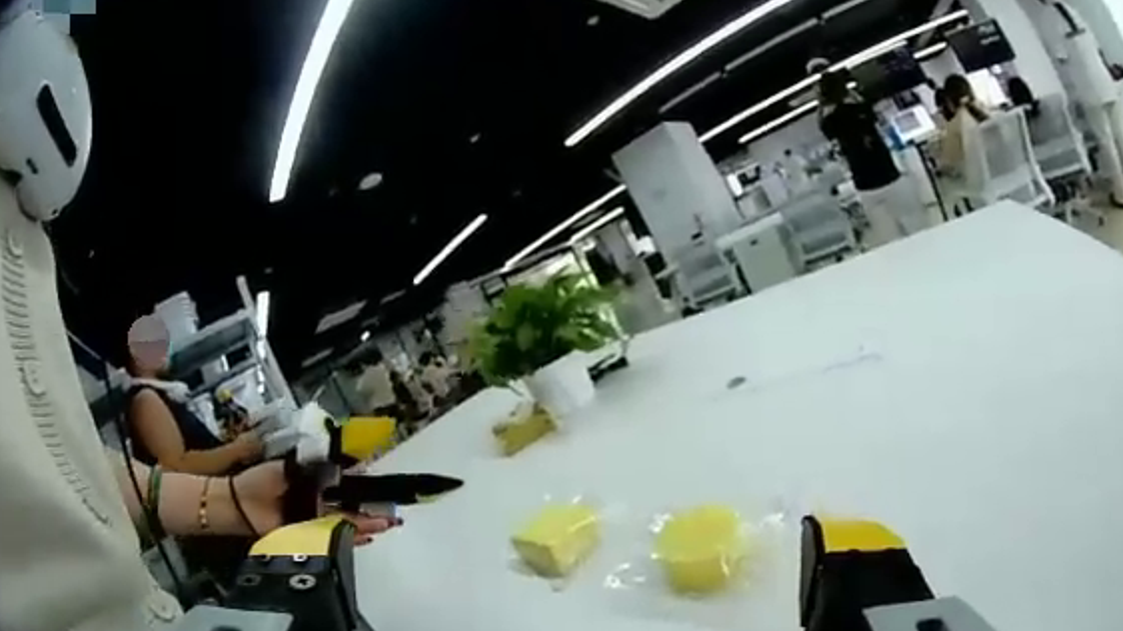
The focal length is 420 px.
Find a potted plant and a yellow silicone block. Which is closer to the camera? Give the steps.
Potted plant: pixel (536, 336), depth ≈ 90.5 cm
Yellow silicone block: pixel (562, 534), depth ≈ 41.4 cm
Comparison: 41.4 < 90.5
Closer to the camera: yellow silicone block
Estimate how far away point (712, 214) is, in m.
5.19
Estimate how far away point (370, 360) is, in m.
5.51
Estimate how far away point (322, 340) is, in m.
5.34
